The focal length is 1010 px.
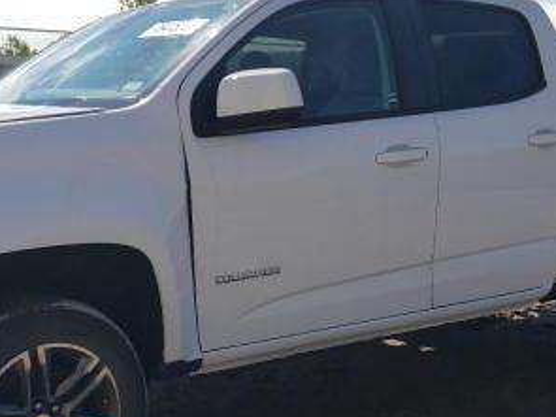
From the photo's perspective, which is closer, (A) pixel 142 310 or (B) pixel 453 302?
(A) pixel 142 310

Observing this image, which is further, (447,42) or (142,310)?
(447,42)

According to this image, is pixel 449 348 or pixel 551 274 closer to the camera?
pixel 551 274

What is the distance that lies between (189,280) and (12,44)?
2187 centimetres

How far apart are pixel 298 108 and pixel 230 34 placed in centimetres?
41

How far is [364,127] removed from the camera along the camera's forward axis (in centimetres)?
412

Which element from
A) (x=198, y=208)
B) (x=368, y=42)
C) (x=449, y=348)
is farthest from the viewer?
(x=449, y=348)

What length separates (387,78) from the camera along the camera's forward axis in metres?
4.34

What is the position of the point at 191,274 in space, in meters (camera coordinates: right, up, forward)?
(-0.31, -0.24, 3.59)

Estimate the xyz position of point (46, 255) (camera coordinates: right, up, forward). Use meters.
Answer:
(-0.77, -0.15, 3.30)

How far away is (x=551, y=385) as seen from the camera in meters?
5.44

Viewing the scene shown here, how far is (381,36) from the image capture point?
4.41 metres

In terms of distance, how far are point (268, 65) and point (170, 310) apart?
1.09 metres

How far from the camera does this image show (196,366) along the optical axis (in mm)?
3685

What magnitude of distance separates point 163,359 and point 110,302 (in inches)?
11.6

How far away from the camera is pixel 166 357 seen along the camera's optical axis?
360cm

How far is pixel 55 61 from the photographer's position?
14.9ft

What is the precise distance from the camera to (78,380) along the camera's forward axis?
3.37 m

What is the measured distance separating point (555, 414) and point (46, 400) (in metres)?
2.73

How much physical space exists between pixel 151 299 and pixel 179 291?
0.36 feet

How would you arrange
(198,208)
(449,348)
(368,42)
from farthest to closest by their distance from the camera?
(449,348) → (368,42) → (198,208)

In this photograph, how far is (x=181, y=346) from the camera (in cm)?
361

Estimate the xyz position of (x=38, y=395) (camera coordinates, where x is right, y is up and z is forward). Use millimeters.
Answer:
(-799, -622, 3285)
